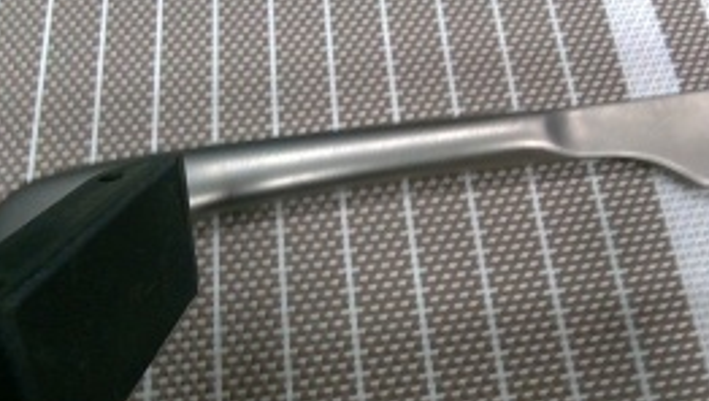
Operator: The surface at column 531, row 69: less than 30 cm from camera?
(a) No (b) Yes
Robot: b
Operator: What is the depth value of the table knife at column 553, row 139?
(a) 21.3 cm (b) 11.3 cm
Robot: b
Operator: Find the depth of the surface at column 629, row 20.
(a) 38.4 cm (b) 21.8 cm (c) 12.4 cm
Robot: c
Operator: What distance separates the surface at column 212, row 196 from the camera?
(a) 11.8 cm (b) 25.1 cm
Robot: a
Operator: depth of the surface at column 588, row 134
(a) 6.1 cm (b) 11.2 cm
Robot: b
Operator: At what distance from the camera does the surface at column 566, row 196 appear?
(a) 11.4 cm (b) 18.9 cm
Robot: a
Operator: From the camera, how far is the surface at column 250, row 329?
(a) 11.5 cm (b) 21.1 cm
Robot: a
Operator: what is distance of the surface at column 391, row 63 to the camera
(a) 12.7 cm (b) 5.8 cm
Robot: a
